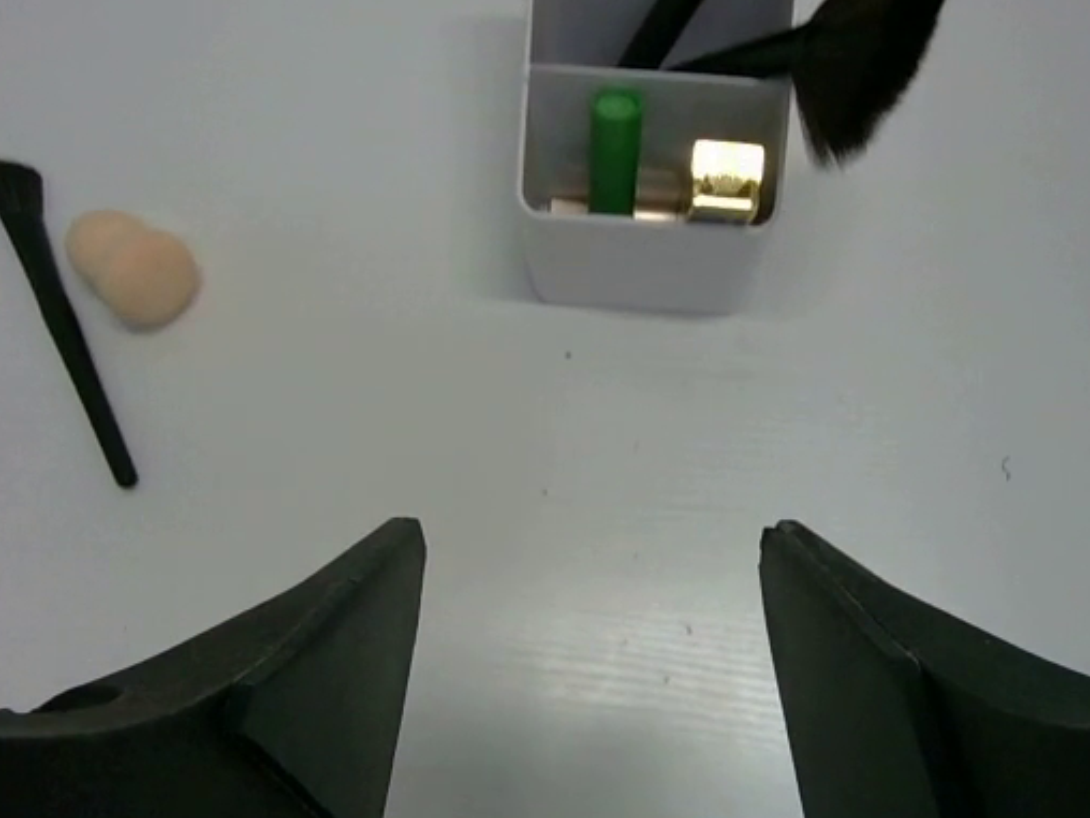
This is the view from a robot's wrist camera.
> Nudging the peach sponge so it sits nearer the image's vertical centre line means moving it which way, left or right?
right
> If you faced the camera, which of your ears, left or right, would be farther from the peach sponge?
left
